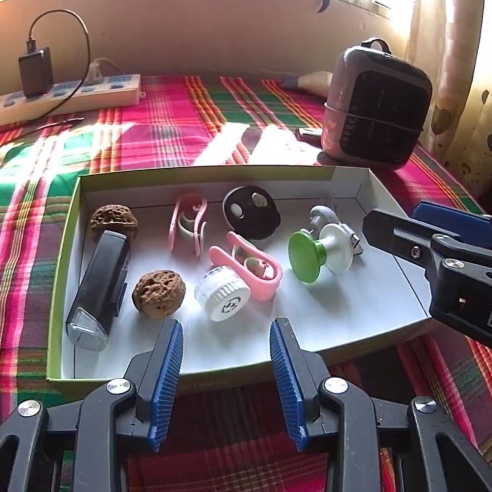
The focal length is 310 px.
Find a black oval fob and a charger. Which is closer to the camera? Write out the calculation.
Black oval fob: pixel (251, 214), depth ~ 20.9 cm
Charger: pixel (37, 77), depth ~ 31.0 cm
Compare the depths: 20.9 < 31.0
Closer to the camera: black oval fob
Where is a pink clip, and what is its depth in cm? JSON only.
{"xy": [263, 285], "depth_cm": 17.4}
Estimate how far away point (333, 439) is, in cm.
6.3
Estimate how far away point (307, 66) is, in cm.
51.8
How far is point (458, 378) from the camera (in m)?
0.156
